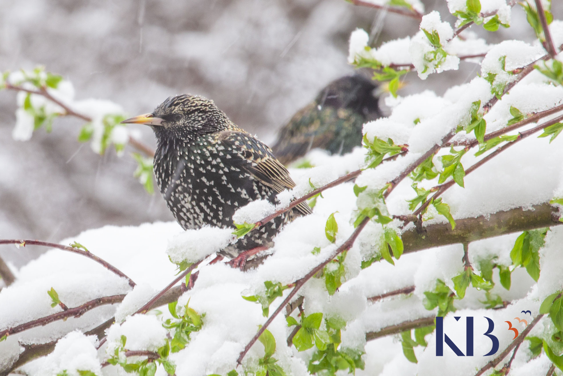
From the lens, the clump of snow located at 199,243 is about 0.614 meters away.
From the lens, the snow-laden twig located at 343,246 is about 0.581 meters away.
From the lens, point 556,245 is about 0.652 meters away.
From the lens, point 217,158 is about 0.920 meters away.
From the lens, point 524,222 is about 0.640 meters away.
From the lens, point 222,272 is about 0.661 meters away.
